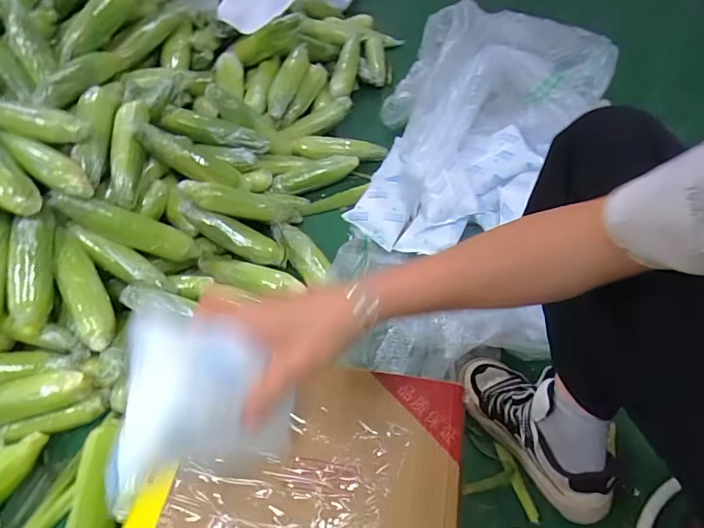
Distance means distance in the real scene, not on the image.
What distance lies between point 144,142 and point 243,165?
182 mm

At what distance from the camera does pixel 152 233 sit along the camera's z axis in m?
0.80

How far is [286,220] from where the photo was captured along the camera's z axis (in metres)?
0.92

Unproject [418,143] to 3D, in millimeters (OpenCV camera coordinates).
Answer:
(128, -227, 824)

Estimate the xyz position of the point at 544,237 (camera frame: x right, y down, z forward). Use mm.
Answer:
(158, -22, 350)

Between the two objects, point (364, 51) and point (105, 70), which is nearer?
point (105, 70)

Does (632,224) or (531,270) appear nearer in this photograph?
(632,224)

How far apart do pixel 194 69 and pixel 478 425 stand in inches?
37.44

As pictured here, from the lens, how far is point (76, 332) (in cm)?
70.5

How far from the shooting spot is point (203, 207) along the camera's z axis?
0.85 m

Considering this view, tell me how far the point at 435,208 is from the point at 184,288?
48.4 cm

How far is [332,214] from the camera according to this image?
38.02 inches

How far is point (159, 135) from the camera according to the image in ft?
2.66

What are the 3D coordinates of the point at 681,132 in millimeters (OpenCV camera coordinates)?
(994, -398, 1269)

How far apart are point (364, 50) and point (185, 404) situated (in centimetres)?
132.0

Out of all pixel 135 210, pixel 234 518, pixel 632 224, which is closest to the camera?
pixel 632 224

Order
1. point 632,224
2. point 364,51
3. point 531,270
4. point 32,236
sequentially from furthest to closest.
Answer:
point 364,51 > point 32,236 > point 531,270 > point 632,224

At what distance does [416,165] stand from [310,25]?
54.0 cm

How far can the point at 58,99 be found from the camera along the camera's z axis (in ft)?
2.57

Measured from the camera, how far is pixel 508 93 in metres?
0.91

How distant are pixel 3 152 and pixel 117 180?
15.5 centimetres

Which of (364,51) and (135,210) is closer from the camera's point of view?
(135,210)

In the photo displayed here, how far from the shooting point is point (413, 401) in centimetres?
49.7
